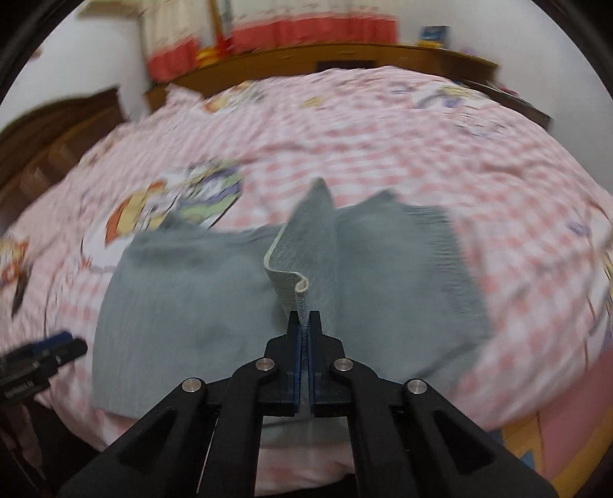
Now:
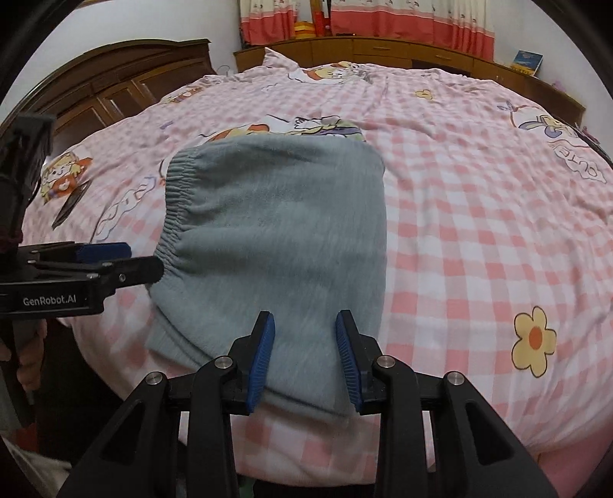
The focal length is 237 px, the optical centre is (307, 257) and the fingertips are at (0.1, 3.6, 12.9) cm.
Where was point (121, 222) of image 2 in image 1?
[62, 308]
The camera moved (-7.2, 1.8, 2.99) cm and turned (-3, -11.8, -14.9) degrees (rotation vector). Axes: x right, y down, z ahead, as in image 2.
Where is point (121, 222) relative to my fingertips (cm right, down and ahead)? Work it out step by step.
In image 1: (62, 308)
Lens distortion: too large to triangulate
Depth: about 21.7 cm
Right of the camera: about -22.4 cm
Down from the camera: about -4.2 cm
Offset = (right, down, depth) - fingertips = (-22.4, -4.2, 21.7) - (0.1, 3.6, 12.9) = (-22.5, -7.8, 8.8) cm
Would closing now pinch that exact spot? no
